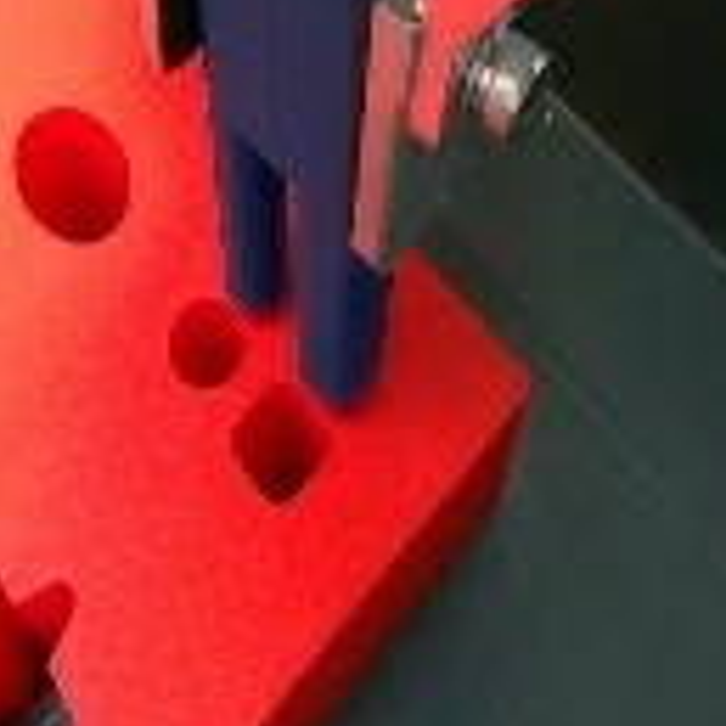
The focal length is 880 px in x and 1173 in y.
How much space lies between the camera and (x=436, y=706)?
22.2cm

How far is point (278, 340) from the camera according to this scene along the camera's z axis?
0.20 metres

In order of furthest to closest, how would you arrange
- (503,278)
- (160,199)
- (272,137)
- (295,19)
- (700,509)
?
(503,278), (700,509), (160,199), (272,137), (295,19)

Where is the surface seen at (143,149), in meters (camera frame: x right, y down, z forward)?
(-0.056, -0.041, 0.218)

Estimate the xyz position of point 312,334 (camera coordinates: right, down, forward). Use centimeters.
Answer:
(-1.0, -0.4, 17.2)

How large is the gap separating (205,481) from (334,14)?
0.310 feet

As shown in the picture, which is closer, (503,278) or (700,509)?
(700,509)

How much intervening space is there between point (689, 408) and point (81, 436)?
0.525ft

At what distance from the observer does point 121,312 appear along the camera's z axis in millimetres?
202

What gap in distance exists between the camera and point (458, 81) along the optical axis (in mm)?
112

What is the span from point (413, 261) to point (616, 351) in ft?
0.25

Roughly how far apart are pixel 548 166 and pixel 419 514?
0.12 metres

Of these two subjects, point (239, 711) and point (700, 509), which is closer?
point (239, 711)

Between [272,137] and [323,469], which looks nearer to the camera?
[272,137]

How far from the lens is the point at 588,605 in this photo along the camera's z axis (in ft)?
0.76

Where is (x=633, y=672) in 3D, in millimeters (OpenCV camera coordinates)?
(64, 56, 226)

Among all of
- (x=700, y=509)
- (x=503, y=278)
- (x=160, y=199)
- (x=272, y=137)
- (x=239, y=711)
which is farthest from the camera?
(x=503, y=278)

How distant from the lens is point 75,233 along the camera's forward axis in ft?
0.82

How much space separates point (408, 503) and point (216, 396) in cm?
4.5

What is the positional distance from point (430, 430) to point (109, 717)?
8.0cm

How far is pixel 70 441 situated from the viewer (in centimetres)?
19.1

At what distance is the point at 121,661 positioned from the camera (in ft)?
0.58

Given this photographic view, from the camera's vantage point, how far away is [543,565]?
234mm
